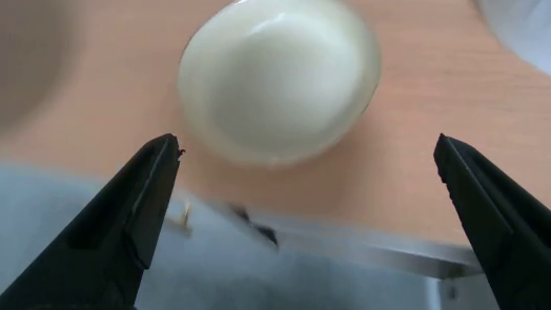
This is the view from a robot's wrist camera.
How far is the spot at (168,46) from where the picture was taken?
0.309 meters
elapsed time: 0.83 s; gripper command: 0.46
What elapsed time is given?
The elapsed time given is 0.83 s.
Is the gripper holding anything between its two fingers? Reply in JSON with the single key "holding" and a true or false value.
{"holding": false}
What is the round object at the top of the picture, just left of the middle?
It is a pale, off-white bowl or dish.
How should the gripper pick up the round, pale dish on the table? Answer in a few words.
Gently, by its rim
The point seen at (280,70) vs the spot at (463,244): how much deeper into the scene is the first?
0.072 meters
